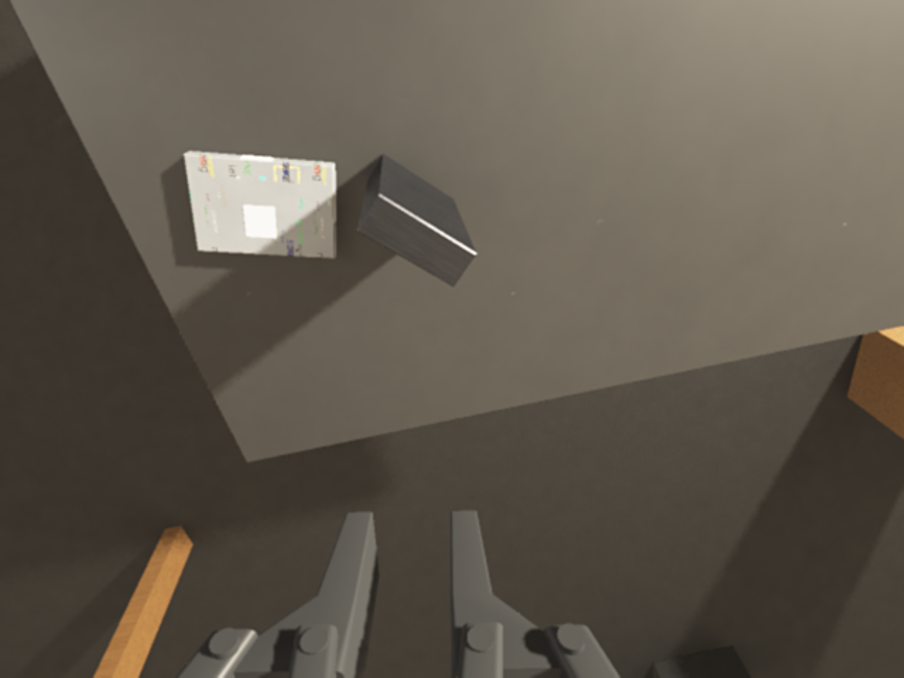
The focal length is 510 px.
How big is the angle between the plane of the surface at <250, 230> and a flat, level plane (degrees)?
about 0°

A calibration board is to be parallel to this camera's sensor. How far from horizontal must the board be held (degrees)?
about 30°

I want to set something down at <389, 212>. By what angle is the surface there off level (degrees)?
about 1°

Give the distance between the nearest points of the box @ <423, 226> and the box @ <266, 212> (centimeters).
about 2.6 centimeters

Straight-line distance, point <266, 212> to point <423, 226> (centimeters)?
about 17.5 centimeters

